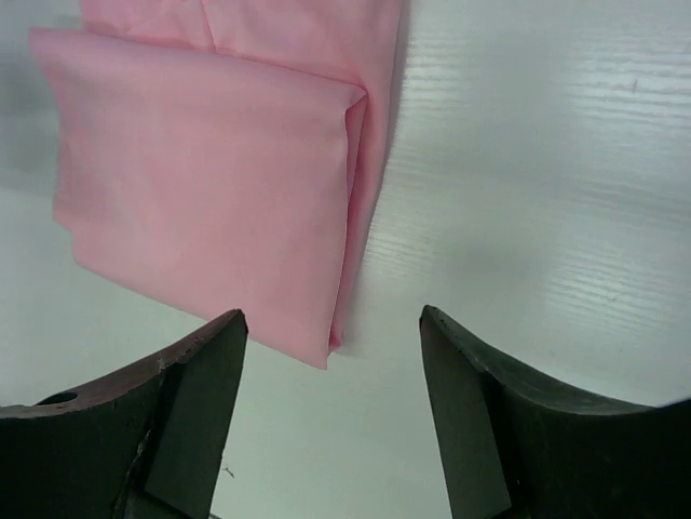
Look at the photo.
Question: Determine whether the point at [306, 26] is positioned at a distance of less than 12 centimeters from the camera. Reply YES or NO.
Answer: NO

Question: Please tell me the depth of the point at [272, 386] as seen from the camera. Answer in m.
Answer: Depth: 0.328 meters.

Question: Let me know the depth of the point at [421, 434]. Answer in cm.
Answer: It's roughly 28.8 centimeters from the lens.

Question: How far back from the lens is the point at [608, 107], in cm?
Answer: 18.8 centimeters.

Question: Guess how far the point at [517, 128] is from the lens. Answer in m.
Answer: The camera is 0.205 meters from the point at [517, 128].

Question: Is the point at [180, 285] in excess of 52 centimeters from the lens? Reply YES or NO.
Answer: NO

